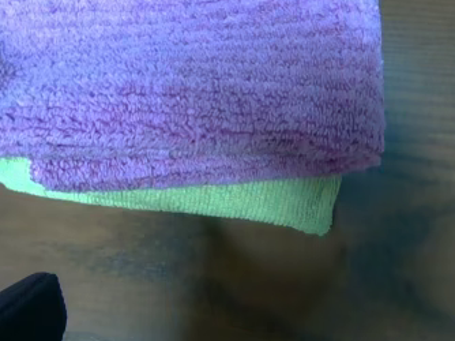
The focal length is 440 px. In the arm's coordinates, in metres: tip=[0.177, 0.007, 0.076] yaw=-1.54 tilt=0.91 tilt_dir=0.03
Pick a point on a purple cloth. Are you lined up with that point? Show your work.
Purple cloth: at (151, 53)
Where the gripper would land if it went straight down: (252, 321)
Offset right in the image ≈ -0.035 m
Offset up in the image ≈ 0.079 m
Image right, in the arm's axes = (cos(yaw), sin(yaw)) = (cos(-1.54), sin(-1.54)) = (0.031, -1.000)
Image up, in the arm's axes = (-sin(yaw), cos(yaw)) = (1.000, 0.031)
Move = offset right × image right + offset up × image up = -0.035 × (0.031, -1.000) + 0.079 × (1.000, 0.031) = (0.078, 0.037) m
Target = tip + move = (0.177, 0.007) + (0.078, 0.037) = (0.255, 0.044) m
Length of the move = √(0.078² + 0.037²) = 0.086 m
Lined up (within 0.02 m)? 0.086 ≥ 0.02, so no
